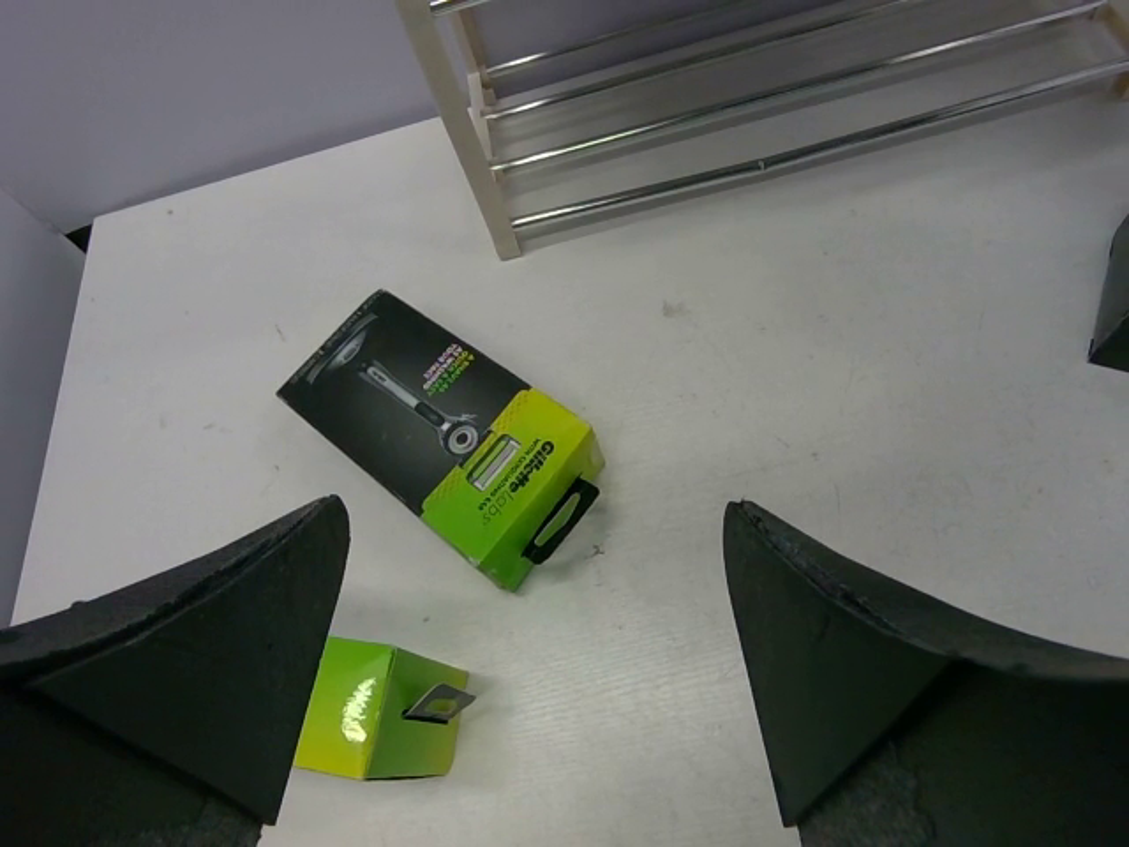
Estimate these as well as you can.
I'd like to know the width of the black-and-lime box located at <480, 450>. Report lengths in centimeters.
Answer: 9.4 cm
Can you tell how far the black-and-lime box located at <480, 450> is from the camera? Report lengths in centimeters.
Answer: 38.4 cm
